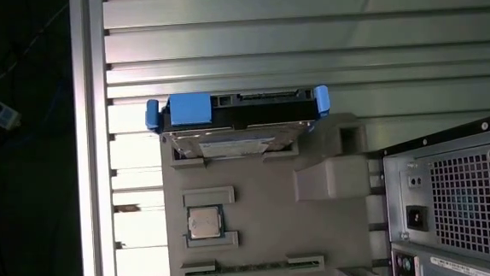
For a loop over y counting down from height-1 in top-left-origin pixel coordinates, which is reached first, the disk or the processor chip at (203,222)?
=> The processor chip.
To tow the computer case at (445,228) further from the centre of the photo, which side of it should the rope be tied to, left or right?
=> Right.
